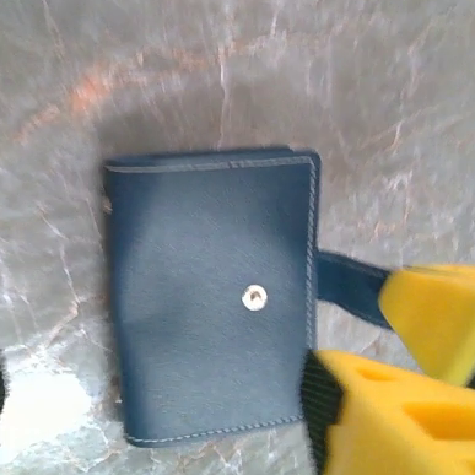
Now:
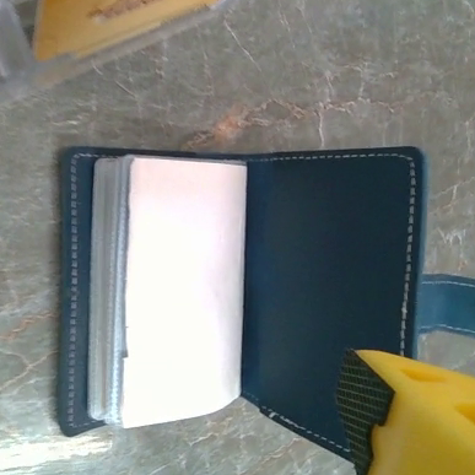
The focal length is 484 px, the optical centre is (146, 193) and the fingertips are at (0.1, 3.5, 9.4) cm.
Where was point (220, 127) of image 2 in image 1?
[78, 92]
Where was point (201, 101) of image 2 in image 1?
[46, 63]
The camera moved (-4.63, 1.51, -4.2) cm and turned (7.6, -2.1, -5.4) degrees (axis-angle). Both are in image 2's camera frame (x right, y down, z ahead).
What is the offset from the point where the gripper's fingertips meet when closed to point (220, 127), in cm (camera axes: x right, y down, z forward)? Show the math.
In image 1: (78, 92)
Lens distortion: small
With the camera's turn undone = (78, 92) rotated by (-7.6, 2.1, 5.4) degrees = (104, 153)
Parallax in x = 104 - 220 = -116 px
Pixels from centre = 104 - 146 = -42 px
Depth = (focal length * move right - pixels from centre * move ahead) / parallax = (484 * (-4.63) - (-42) * (-4.2)) / (-116) = (-2240.92 - 176.4) / (-116) = -2417.32 / (-116) = 20.8 cm
Right of the camera = (x - centre x) * depth / focal length = (220 - 146) * 20.8 / 484 = 3.2 cm
Down from the camera = (y - centre y) * depth / focal length = (127 - 193) * 20.8 / 484 = -2.8 cm
Offset = (right, down, depth) - fingertips = (3.2, -2.8, 20.8) - (0.1, 3.5, 9.4) = (3.1, -6.3, 11.4) cm
Between the fingers? no
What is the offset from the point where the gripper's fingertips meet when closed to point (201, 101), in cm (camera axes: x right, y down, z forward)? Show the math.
In image 1: (46, 63)
Lens distortion: small
With the camera's turn undone = (46, 63) rotated by (-7.6, 2.1, 5.4) degrees = (76, 123)
Parallax in x = 76 - 201 = -125 px
Pixels from centre = 76 - 146 = -70 px
Depth = (focal length * move right - pixels from centre * move ahead) / parallax = (484 * (-4.63) - (-70) * (-4.2)) / (-125) = (-2240.92 - 294) / (-125) = -2534.92 / (-125) = 20.3 cm
Right of the camera = (x - centre x) * depth / focal length = (201 - 146) * 20.3 / 484 = 2.3 cm
Down from the camera = (y - centre y) * depth / focal length = (101 - 193) * 20.3 / 484 = -3.9 cm
Offset = (right, down, depth) - fingertips = (2.3, -3.9, 20.3) - (0.1, 3.5, 9.4) = (2.2, -7.4, 10.9) cm
Between the fingers? no
